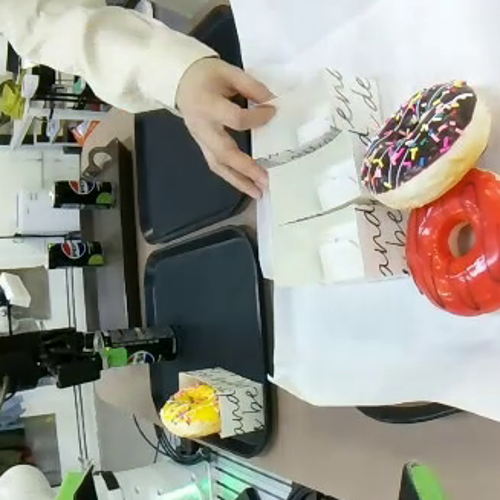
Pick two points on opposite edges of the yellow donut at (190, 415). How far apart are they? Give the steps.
True size ~ 5.3 cm
Opposite edges: (185, 389), (195, 437)
Apparent size = sqrt((195 - 185)**2 + (437 - 389)**2) = 49 px
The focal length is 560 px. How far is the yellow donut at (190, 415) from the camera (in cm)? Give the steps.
Distance from the camera = focal length * true size / apparent size = 560 * 5.3 / 49 = 60.6 cm
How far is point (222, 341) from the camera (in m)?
0.634
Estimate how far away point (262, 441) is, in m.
0.583
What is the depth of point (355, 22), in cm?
38.1
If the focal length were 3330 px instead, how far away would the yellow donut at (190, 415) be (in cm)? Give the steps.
Distance from the camera = focal length * true size / apparent size = 3330 * 5.3 / 49 = 360.2 cm
